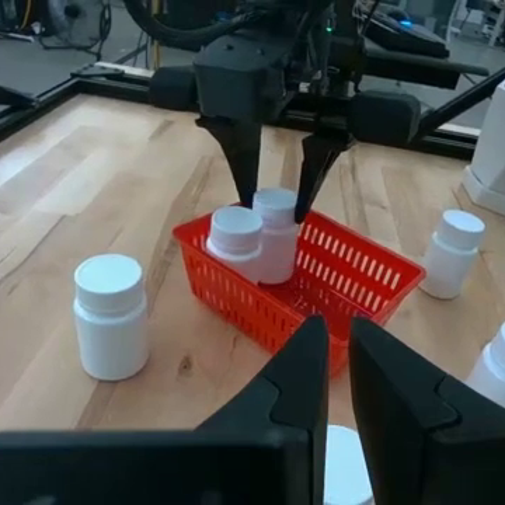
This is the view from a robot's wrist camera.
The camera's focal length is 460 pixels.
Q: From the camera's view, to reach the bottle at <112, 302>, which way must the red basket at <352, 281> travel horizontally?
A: left
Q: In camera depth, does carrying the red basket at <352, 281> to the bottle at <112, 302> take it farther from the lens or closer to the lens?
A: closer
